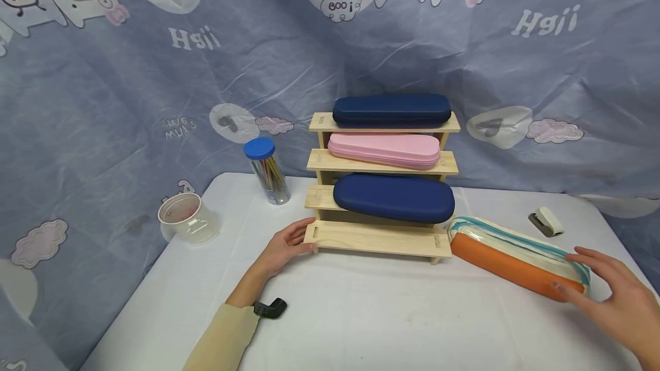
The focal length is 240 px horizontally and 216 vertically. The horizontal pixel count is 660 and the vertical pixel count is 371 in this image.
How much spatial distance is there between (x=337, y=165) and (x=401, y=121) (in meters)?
0.156

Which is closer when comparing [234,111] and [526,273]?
[526,273]

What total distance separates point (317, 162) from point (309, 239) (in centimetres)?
18.4

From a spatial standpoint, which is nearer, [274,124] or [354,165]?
[354,165]

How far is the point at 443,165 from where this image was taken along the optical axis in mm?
478

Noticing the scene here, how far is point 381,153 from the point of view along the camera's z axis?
48.1 cm

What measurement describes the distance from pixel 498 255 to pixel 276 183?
529mm

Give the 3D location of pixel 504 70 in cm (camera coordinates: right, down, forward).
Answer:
(31.7, -22.5, 42.6)

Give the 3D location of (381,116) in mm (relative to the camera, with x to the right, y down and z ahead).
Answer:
(111, -148, 467)

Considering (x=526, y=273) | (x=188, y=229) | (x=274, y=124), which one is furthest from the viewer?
(x=274, y=124)

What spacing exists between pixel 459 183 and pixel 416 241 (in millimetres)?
275

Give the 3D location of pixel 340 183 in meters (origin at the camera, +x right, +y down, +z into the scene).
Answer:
(0.035, -0.006, 0.506)

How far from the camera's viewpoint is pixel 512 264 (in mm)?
448

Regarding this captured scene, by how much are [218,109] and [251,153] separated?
17.2 cm

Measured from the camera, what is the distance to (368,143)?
48.8 cm

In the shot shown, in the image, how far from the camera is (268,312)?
0.448 m

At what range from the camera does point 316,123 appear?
519mm

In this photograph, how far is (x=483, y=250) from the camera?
0.470m

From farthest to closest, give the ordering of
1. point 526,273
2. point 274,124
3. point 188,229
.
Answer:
point 274,124
point 188,229
point 526,273

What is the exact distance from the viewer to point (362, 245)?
491 millimetres

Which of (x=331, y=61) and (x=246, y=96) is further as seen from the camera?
(x=246, y=96)

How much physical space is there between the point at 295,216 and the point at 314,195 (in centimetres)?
15.3

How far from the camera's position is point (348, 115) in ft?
1.556
